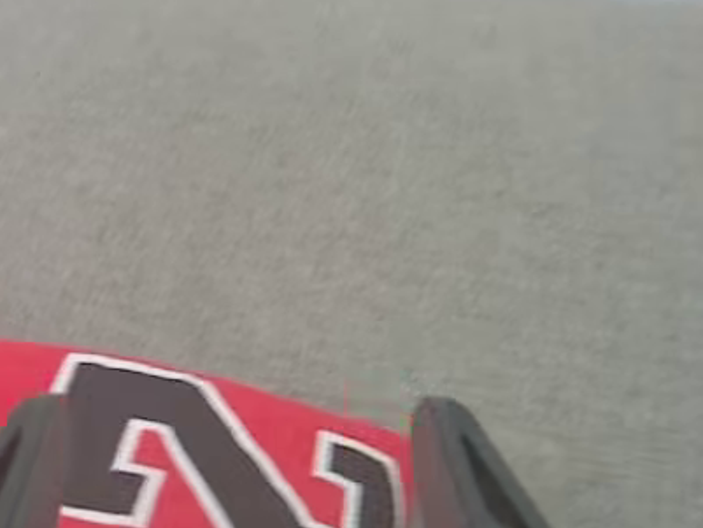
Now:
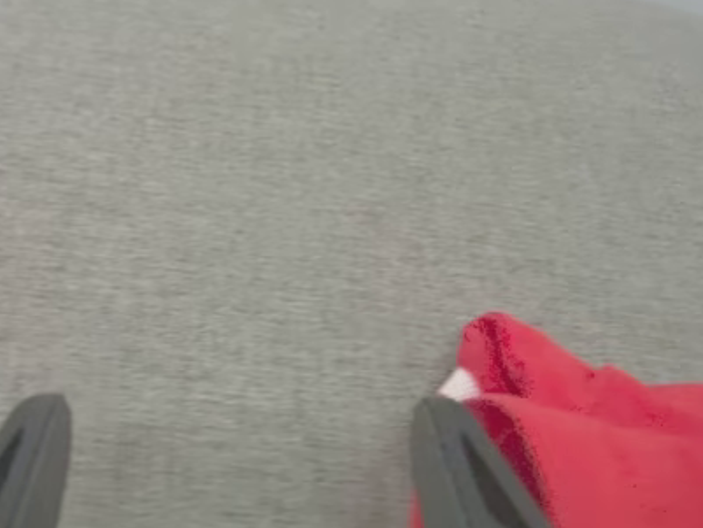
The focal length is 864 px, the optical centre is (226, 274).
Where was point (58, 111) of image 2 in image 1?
[638, 193]
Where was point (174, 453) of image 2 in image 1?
out of view
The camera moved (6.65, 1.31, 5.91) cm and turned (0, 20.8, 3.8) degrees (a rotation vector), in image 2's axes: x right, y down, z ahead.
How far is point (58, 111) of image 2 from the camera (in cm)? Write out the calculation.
Same point in image 1: (638, 193)
Lens distortion: small
Corrected for the turn = (638, 193) rotated by (0, -20.8, -3.8) degrees = (292, 186)
Parallax in x = 292 - 58 = 234 px
Pixels from centre = 292 - 226 = 66 px
Depth = (focal length * move right - pixels from centre * move ahead) / parallax = (864 * 6.65 - 66 * 5.91) / 234 = (5745.6 - 390.06) / 234 = 5355.54 / 234 = 22.9 cm
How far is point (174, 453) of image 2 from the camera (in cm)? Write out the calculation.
Same point in image 1: out of view, so can't triangulate
Estimated depth ≈ 16.6 cm
